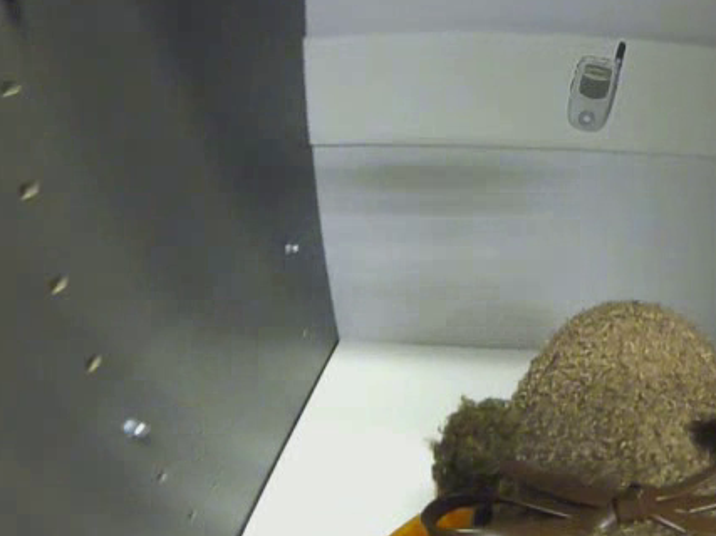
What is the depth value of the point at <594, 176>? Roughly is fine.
around 0.28 m

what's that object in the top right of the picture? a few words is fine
a grey flip phone with an antenna

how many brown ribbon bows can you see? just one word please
one

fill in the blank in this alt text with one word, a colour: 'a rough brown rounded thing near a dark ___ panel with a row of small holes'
grey

